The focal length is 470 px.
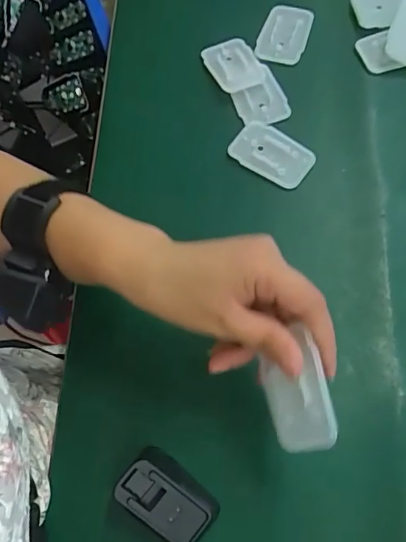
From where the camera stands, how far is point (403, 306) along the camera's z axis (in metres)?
0.34

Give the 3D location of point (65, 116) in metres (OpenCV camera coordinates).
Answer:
(-0.177, -0.196, 0.660)

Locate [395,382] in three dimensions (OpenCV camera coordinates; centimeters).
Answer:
(13.8, 8.0, 32.0)

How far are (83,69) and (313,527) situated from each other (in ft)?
1.92

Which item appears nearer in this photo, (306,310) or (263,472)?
(306,310)

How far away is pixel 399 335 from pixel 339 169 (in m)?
0.15

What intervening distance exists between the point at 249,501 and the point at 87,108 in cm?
51.8

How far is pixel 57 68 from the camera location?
0.65 meters

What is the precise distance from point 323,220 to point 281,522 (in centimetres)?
23.7

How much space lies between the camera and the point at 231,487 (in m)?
0.34

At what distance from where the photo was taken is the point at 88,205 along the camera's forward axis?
0.31 m

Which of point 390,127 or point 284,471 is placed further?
point 390,127

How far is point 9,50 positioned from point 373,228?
0.52m

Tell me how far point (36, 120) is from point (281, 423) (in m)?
0.54

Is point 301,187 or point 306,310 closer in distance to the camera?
point 306,310

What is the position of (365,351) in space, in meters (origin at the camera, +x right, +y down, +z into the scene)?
(0.119, 0.059, 0.330)

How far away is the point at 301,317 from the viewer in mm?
251

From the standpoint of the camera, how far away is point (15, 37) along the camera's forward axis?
0.66m

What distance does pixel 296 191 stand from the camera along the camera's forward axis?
0.41 m

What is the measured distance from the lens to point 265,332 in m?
0.25

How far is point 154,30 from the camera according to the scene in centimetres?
106.7

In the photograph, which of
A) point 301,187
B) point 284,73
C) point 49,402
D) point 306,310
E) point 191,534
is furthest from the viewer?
point 284,73

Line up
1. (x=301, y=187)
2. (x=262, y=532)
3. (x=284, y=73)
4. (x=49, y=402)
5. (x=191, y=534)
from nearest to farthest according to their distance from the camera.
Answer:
(x=191, y=534) → (x=262, y=532) → (x=49, y=402) → (x=301, y=187) → (x=284, y=73)
